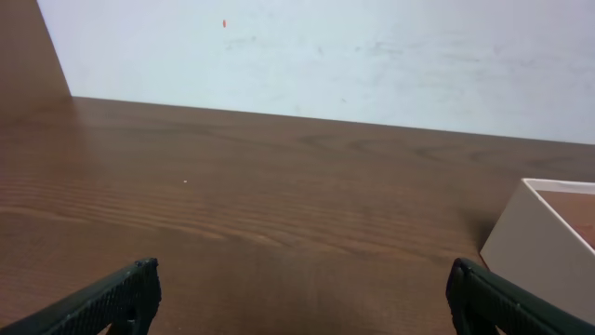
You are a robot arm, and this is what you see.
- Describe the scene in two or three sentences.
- A mostly bare brown surface fills much of the view, with a pale wall behind it. Part of a whitish open box shows at the right edge. The two dark fingers of the gripper reach in from the lower corners.
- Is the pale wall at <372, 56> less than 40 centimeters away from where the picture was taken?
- No.
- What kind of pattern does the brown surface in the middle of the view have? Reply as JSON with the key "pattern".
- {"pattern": "wood grain"}
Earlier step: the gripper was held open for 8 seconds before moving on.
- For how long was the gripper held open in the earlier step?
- It was held open for 8 seconds.
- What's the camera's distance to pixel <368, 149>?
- Approx. 52.3 centimeters.
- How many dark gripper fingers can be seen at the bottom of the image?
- Two fingers.
